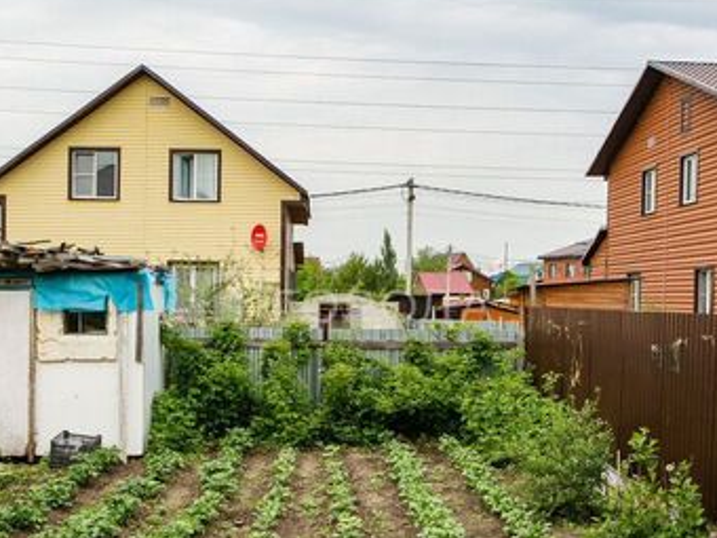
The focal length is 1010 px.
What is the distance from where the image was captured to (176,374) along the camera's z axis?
577 inches

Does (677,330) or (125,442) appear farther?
(125,442)

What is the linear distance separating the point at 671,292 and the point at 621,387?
13740 millimetres

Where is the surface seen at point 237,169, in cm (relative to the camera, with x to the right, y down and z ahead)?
(-296, -242, 2449)

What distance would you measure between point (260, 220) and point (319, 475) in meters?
13.3

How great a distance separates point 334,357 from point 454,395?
1896 millimetres

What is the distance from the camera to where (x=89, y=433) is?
12506mm

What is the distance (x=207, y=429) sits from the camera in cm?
1403

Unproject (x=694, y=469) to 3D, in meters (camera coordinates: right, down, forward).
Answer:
(2.93, 1.75, 8.87)

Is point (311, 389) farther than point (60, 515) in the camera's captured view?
Yes

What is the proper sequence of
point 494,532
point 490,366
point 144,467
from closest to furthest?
point 494,532, point 144,467, point 490,366

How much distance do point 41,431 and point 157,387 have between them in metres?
1.95

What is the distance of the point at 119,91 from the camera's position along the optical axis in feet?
79.3

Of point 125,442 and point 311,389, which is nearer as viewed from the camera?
point 125,442

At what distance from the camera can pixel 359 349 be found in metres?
15.3

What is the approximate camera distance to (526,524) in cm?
857

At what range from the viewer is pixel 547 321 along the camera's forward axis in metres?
14.5

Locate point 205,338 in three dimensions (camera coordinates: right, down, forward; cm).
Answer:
(-230, 105, 1506)

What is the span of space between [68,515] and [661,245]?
18.8 metres

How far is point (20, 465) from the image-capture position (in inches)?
483

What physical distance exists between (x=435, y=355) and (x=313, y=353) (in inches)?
73.1

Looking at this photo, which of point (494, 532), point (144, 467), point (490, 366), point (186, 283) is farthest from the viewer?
point (186, 283)

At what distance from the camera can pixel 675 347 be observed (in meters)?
9.38
